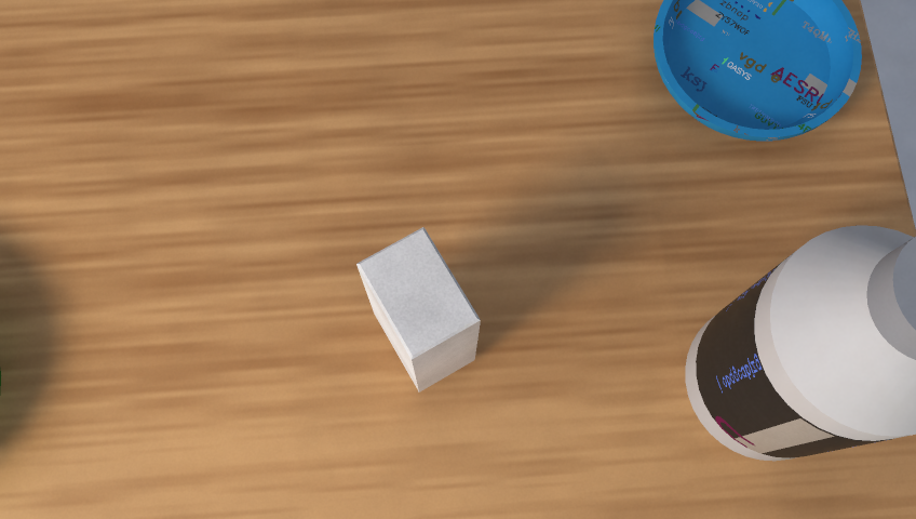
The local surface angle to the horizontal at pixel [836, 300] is 57 deg.
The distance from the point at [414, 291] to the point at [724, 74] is 0.177 metres.
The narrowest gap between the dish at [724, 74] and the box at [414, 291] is 0.122 metres.
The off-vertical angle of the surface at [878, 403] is 33 deg.
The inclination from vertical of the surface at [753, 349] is 1 deg.
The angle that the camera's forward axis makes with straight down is 17 deg.
